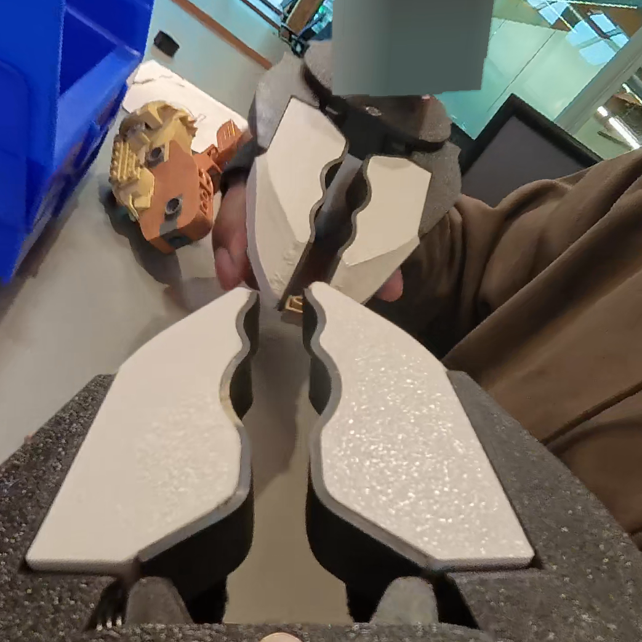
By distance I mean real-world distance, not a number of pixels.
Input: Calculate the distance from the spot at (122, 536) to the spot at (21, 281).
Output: 7.6 inches.
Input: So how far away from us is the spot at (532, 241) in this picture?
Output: 16.6 inches.
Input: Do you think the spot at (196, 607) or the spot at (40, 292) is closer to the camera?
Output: The spot at (196, 607).
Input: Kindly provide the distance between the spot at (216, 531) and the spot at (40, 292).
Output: 7.7 inches.
